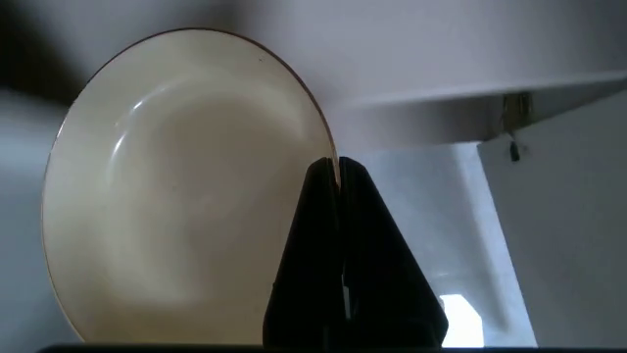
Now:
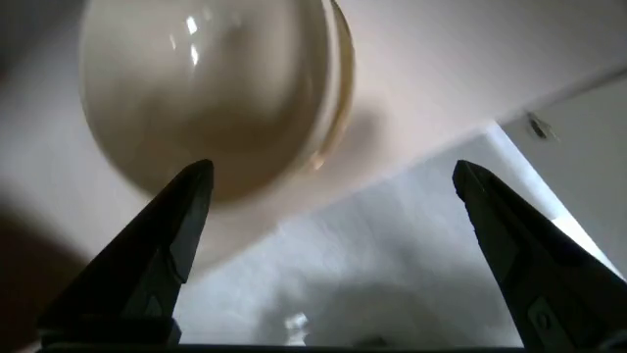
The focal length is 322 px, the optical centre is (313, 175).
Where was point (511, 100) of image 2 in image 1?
[523, 81]
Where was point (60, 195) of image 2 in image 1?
[91, 20]
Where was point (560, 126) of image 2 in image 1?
[532, 147]
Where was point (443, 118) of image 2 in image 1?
[469, 76]
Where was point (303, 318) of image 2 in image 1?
hidden
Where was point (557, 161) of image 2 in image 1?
[516, 183]
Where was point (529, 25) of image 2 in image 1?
[555, 31]
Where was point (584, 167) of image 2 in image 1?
[537, 187]
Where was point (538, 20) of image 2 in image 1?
[563, 30]
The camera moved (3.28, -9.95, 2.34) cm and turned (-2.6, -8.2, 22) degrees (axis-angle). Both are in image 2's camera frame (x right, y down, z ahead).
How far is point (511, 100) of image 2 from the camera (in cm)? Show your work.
Same point in image 1: (523, 81)
Lens distortion: small
With the camera's turn undone = (523, 81) rotated by (2.6, 8.2, -22) degrees = (537, -36)
Shift in y = -36 − 100 = -136 px
Pixels from centre = -36 − 175 = -211 px
Depth = (focal length × move down − pixels from centre × move ahead) ÷ shift = (322 × (-9.95) − (-211) × 2.34) ÷ (-136) = (-3203.9 − (-493.74)) ÷ (-136) = -2710.16 ÷ (-136) = 19.9 cm
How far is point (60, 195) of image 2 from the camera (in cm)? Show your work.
Same point in image 1: (91, 20)
Lens distortion: small
With the camera's turn undone = (91, 20) rotated by (2.6, 8.2, -22) degrees = (110, 97)
Shift in y = 97 − 195 = -98 px
Pixels from centre = 97 − 175 = -78 px
Depth = (focal length × move down − pixels from centre × move ahead) ÷ shift = (322 × (-9.95) − (-78) × 2.34) ÷ (-98) = (-3203.9 − (-182.52)) ÷ (-98) = -3021.38 ÷ (-98) = 30.8 cm
